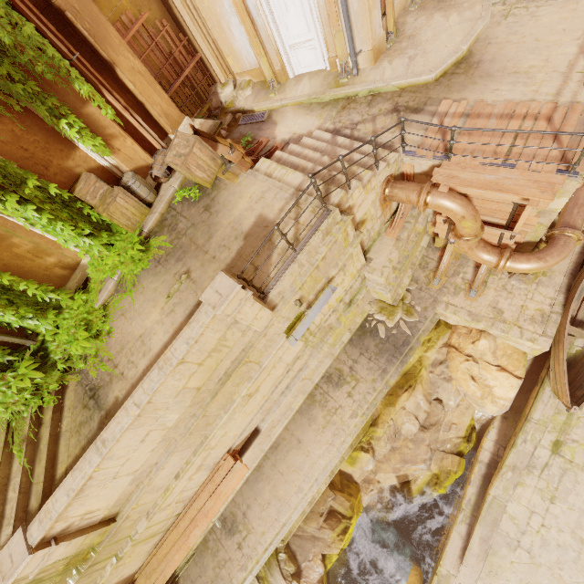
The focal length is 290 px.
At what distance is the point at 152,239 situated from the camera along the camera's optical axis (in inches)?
311

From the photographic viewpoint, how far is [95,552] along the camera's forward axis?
18.9ft

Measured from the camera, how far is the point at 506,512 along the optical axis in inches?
328

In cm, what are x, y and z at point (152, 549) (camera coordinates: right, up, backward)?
(-369, -684, -775)

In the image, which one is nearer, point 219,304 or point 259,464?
point 219,304

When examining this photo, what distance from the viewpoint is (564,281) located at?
7.96 meters

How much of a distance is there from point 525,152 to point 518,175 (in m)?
0.60

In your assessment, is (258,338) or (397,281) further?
(397,281)

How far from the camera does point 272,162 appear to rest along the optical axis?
288 inches

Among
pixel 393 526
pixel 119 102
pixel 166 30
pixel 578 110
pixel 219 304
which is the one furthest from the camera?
pixel 393 526

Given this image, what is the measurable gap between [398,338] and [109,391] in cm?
783

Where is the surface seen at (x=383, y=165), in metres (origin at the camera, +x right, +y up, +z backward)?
(2.16, 2.98, -6.88)

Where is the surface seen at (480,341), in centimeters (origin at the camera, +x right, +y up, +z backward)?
(549, -145, -850)

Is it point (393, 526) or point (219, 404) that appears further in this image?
point (393, 526)

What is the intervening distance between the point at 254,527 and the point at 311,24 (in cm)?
1469

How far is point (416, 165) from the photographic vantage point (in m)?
7.31

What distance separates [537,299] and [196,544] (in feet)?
40.3

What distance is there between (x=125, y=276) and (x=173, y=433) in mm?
4287

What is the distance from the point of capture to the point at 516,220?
285 inches

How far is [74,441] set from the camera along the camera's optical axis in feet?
21.2

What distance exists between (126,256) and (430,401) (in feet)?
32.9

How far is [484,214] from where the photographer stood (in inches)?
299

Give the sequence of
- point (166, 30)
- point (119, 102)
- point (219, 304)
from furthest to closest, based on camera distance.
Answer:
point (166, 30)
point (119, 102)
point (219, 304)
